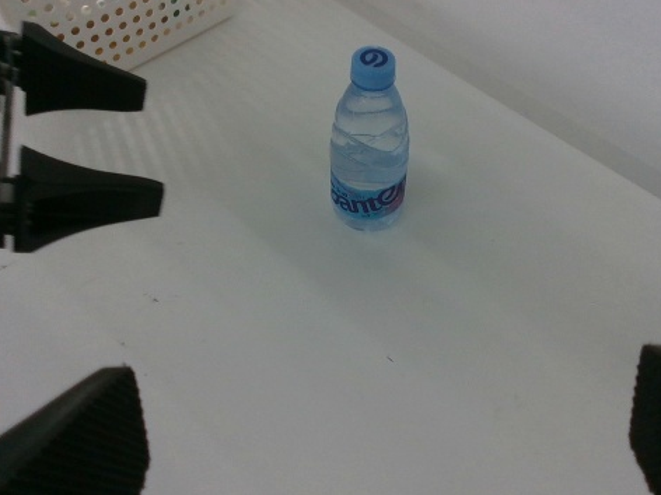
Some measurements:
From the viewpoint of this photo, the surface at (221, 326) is 20.5 in away.
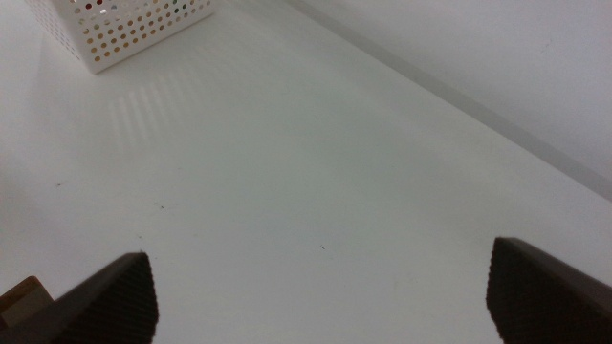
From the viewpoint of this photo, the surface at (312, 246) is 20.0 in away.
